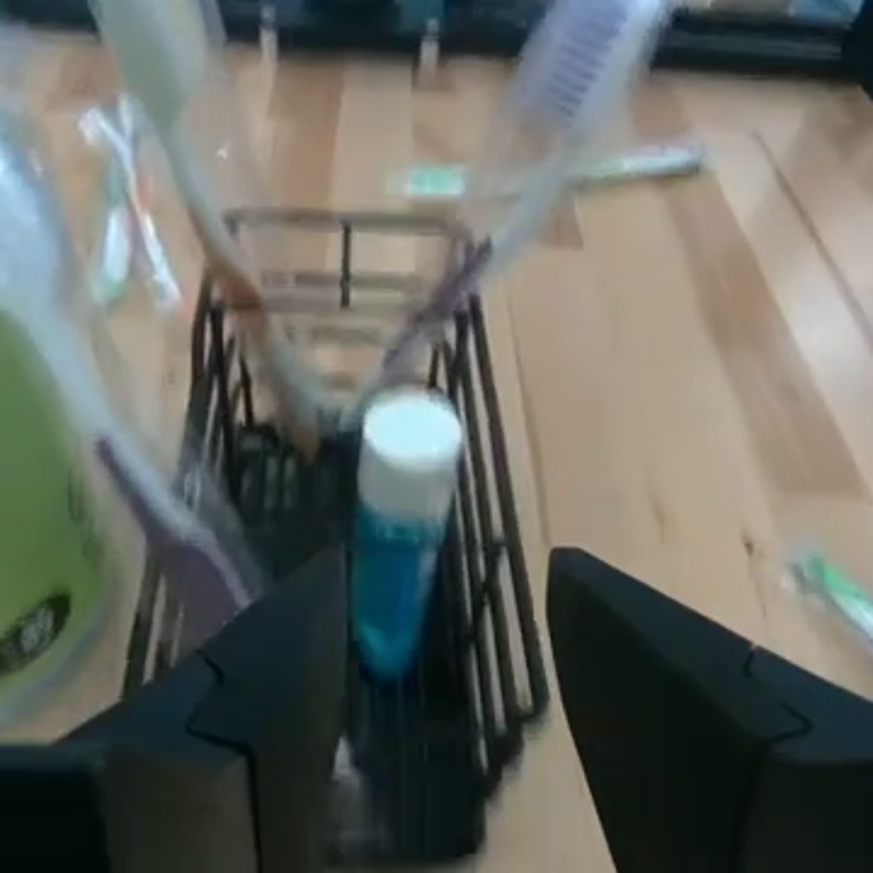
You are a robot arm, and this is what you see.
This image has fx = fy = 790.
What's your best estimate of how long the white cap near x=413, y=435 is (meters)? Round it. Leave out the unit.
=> 0.03
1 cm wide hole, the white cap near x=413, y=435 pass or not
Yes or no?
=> No
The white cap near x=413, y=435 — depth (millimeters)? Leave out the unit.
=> 176
